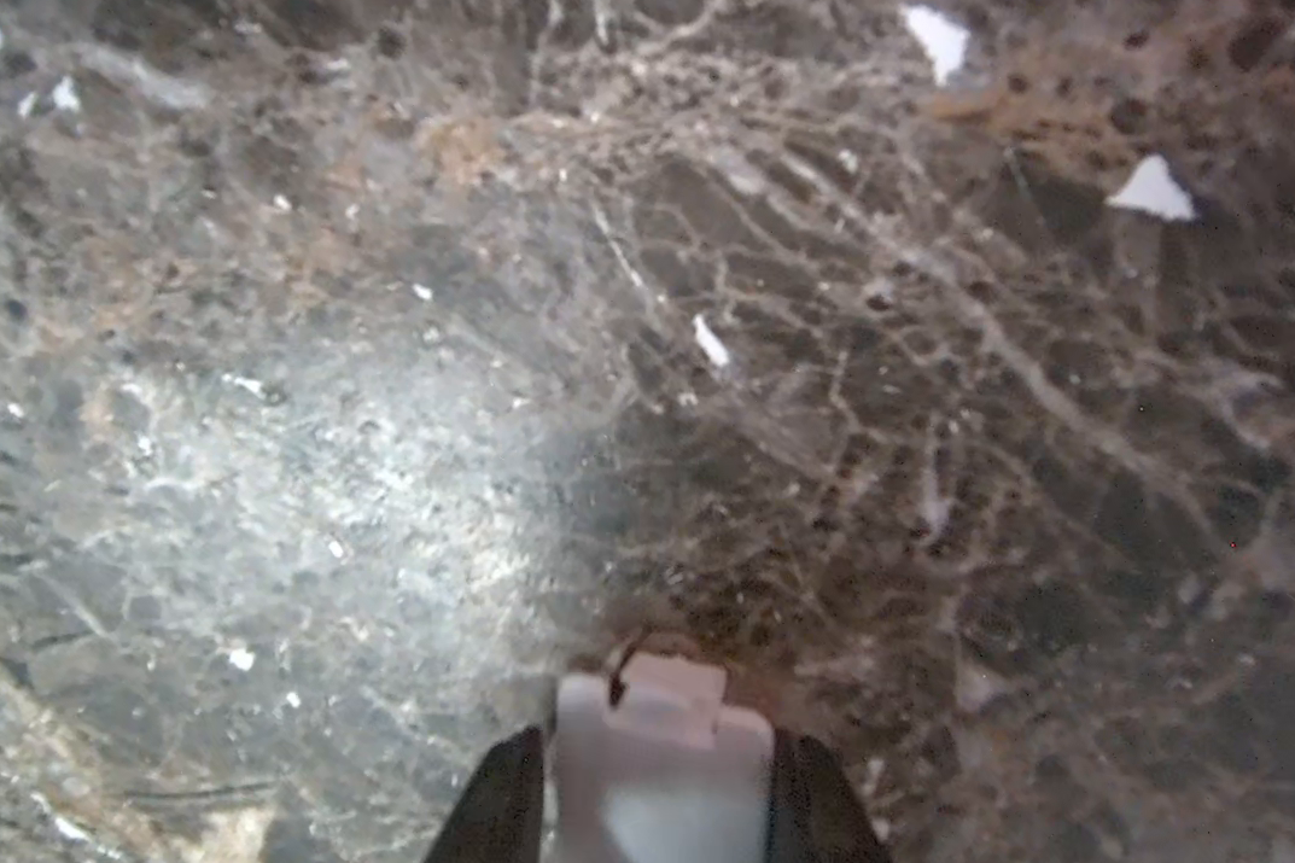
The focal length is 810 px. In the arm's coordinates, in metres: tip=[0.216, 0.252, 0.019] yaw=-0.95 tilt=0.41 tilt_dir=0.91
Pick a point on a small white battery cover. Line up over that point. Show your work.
Small white battery cover: pixel (660, 837)
Spot straight below the gripper: (640, 786)
Gap right in the image ~ 0.002 m
Gap up in the image ~ -0.002 m
Image right, in the arm's axes = (cos(yaw), sin(yaw)) = (cos(-0.95), sin(-0.95)) = (0.582, -0.813)
Image up, in the arm's axes = (-sin(yaw), cos(yaw)) = (0.813, 0.582)
Move = gap right * image right + gap up * image up = 0.002 * (0.582, -0.813) + (-0.002) * (0.813, 0.582) = (0.000, -0.003) m
Target = tip + move = (0.216, 0.252) + (0.000, -0.003) = (0.216, 0.249) m
Length of the move = sqrt(0.000**2 + (-0.003)**2) = 0.003 m
Lined up to begin with (within 0.02 m)? 0.003 < 0.02, so yes
